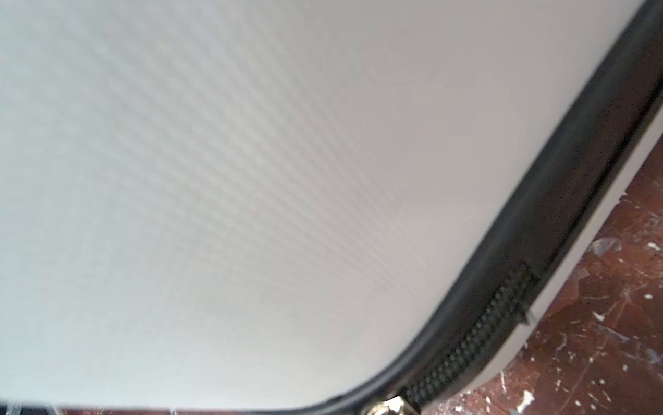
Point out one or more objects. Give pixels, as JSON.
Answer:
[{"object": "luggage", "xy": [217, 154]}]

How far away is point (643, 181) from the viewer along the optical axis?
0.499 ft

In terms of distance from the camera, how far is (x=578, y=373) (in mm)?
137

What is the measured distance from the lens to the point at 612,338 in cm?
13.5

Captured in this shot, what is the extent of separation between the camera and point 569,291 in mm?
152

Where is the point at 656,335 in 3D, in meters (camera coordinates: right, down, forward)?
(0.138, 0.050, 0.126)

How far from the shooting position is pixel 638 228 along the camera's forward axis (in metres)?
0.15

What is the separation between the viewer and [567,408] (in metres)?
0.13

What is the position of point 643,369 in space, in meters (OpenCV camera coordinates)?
(0.131, 0.063, 0.124)

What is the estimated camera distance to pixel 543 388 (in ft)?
0.47

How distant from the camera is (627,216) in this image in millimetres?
150
